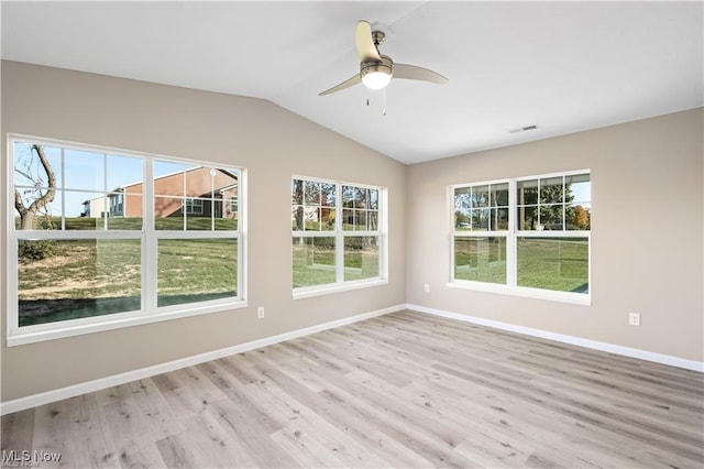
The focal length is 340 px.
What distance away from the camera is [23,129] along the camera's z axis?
259 cm

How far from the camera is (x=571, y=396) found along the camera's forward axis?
2.76 meters

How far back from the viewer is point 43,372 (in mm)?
2666

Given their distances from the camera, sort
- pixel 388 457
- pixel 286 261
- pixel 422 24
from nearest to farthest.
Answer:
pixel 388 457 < pixel 422 24 < pixel 286 261

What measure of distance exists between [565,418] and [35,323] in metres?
4.11

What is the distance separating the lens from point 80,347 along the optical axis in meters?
2.83

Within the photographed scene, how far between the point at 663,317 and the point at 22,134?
5917 millimetres

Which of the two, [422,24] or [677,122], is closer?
[422,24]

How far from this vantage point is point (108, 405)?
263 centimetres

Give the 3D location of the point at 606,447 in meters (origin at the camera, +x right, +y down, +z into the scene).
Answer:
(1.59, 1.33, 2.13)

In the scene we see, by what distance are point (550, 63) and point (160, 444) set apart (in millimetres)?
3925

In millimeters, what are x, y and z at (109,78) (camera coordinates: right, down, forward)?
(-2090, -1341, 2943)

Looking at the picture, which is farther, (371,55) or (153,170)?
(153,170)

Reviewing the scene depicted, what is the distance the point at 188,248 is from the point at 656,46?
4277 mm

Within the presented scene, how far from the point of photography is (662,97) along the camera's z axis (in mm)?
3094

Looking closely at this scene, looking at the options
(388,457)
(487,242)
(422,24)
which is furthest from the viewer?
(487,242)

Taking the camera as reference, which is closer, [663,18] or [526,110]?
[663,18]

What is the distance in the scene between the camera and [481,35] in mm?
2498

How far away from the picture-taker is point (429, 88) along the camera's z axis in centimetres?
332

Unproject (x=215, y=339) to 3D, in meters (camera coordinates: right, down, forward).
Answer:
(-1.45, 1.11, 3.61)

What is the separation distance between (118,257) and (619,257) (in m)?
5.06

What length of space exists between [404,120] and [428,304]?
292cm

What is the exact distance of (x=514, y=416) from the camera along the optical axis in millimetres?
2471
